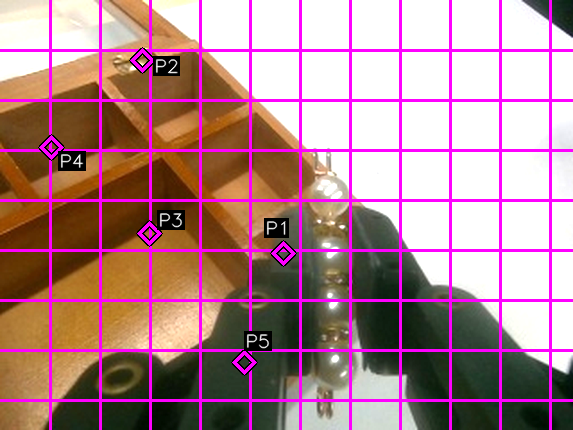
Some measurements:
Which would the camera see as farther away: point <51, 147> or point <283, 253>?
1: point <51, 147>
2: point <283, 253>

1

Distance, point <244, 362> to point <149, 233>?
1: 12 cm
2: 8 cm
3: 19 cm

3

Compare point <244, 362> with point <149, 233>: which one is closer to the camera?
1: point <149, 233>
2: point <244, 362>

2

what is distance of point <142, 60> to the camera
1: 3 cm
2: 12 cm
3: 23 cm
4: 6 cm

3

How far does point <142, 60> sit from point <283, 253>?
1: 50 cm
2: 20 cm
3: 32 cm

2

